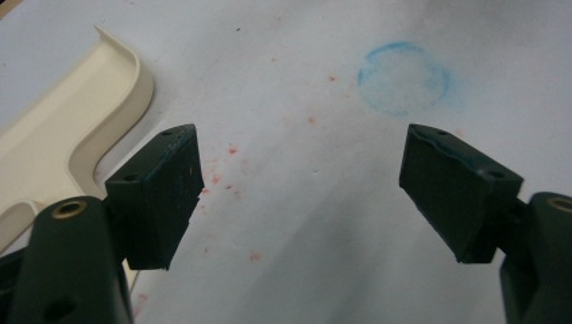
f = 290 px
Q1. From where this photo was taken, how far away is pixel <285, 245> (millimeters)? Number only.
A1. 132

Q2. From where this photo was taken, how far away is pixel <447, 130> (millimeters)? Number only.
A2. 137

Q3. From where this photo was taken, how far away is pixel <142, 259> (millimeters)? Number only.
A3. 80

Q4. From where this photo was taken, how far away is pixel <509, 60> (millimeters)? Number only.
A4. 144

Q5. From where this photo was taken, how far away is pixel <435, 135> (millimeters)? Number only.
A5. 85

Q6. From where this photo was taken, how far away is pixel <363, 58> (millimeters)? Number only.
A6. 167

